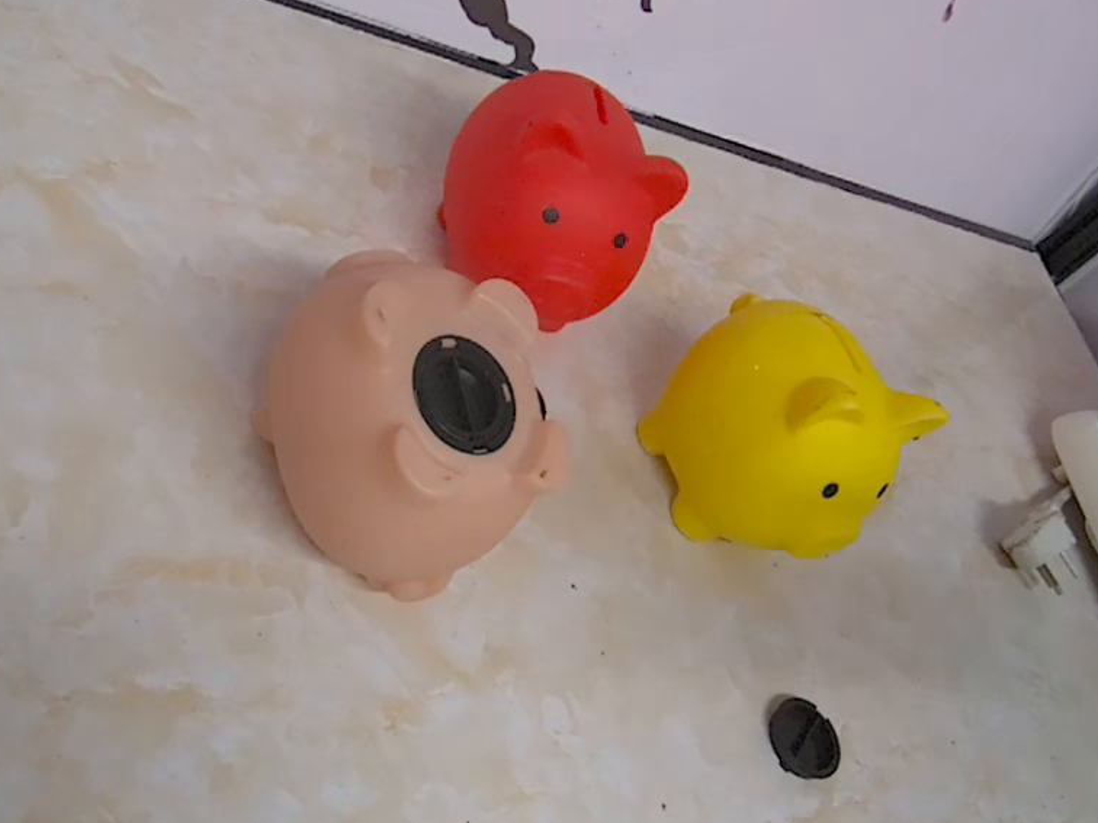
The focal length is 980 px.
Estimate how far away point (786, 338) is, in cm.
45.1
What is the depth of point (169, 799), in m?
0.338
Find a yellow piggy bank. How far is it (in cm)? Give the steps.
Position in the image: (782, 430)
Opposite edges: (680, 365), (868, 513)
Span in the image = √((868 - 680)² + (513 - 365)²) = 239 px
Actual span ≈ 10.8 cm
Distance from the camera = focal length · actual span / span in the image = 980 · 10.8 / 239 = 44.3 cm
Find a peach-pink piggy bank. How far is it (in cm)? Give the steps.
Position in the image: (404, 418)
Opposite edges: (295, 513), (527, 303)
Span in the image = √((527 - 295)² + (513 - 303)²) = 313 px
Actual span ≈ 11.2 cm
Distance from the camera = focal length · actual span / span in the image = 980 · 11.2 / 313 = 35.1 cm
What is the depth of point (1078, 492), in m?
0.640
